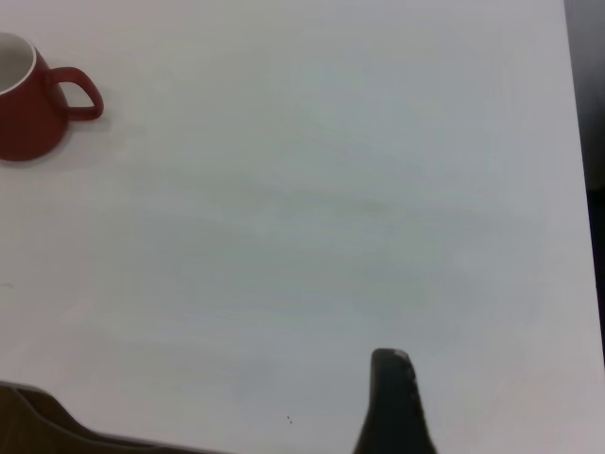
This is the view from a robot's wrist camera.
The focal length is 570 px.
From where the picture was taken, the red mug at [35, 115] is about 0.503 metres away.
